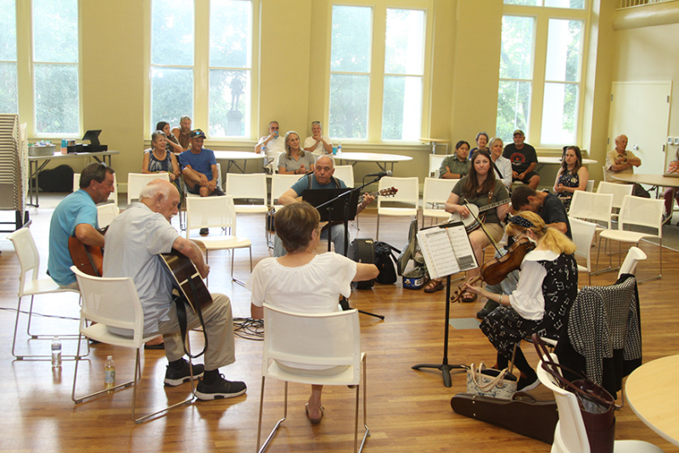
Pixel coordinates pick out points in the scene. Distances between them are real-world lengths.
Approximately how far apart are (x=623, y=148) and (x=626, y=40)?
346cm

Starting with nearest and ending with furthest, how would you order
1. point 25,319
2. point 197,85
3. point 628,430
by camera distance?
point 628,430 < point 25,319 < point 197,85

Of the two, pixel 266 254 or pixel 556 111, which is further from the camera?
pixel 556 111

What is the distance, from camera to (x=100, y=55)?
9.95 metres

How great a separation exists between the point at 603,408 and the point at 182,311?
81.7 inches

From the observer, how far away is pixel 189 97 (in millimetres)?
10797

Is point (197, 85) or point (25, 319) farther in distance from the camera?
point (197, 85)

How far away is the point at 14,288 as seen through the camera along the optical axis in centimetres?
510

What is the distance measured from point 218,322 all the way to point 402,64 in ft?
30.3

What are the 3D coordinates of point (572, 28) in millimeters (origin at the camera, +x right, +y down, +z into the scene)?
(4763, -4052, 12172)

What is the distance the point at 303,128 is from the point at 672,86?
21.7 ft

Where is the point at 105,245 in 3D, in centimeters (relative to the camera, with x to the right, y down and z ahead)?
(-124, 10, 316)

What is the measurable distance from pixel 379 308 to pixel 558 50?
9.38 m

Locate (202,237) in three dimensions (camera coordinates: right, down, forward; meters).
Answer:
(-1.30, 0.11, 5.66)

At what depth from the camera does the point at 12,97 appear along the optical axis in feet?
33.9

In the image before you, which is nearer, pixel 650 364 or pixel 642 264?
pixel 650 364

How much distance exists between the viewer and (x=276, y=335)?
8.45 feet

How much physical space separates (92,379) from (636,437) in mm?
2974

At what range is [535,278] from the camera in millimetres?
3158

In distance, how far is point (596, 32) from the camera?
12.0 meters

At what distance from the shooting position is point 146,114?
1059cm

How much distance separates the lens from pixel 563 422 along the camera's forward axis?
1.95m

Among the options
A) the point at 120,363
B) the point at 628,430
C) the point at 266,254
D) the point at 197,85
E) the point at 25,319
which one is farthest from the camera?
the point at 197,85
